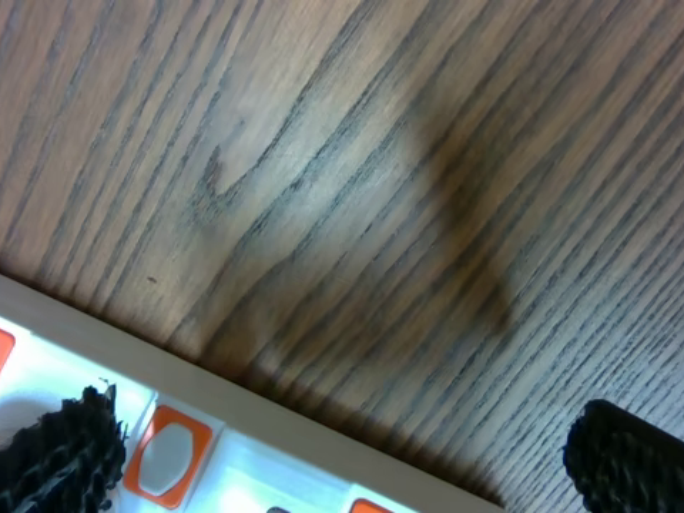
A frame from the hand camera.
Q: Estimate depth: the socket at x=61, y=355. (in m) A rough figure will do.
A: 0.12 m
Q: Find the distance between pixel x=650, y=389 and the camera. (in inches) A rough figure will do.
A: 5 in
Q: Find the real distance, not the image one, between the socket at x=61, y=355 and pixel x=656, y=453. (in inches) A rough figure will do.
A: 5 in
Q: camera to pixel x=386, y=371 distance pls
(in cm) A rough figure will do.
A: 13 cm
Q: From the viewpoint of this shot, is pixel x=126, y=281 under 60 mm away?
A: No
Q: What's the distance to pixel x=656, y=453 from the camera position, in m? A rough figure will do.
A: 0.07 m
